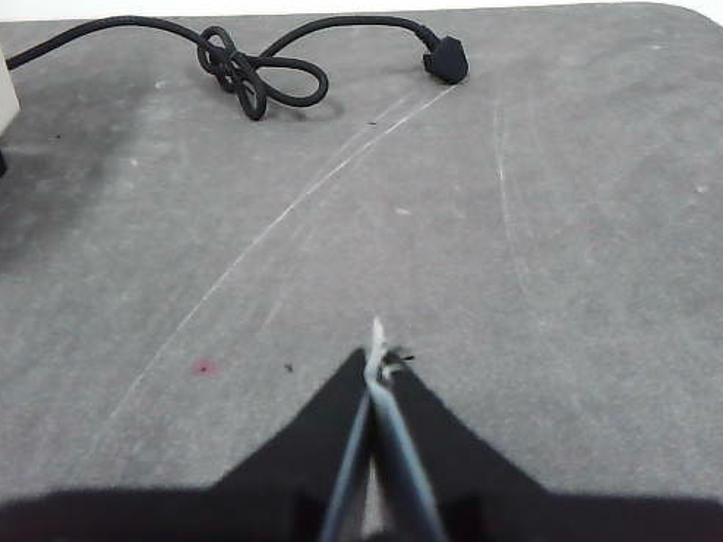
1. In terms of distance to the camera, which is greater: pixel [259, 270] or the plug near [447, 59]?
The plug near [447, 59]
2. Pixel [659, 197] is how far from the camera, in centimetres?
39.3 cm
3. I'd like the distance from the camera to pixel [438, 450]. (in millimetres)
88 mm
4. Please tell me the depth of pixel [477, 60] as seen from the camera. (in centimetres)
58.3 cm
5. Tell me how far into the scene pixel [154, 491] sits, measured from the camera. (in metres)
0.059 m
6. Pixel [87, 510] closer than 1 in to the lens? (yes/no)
No
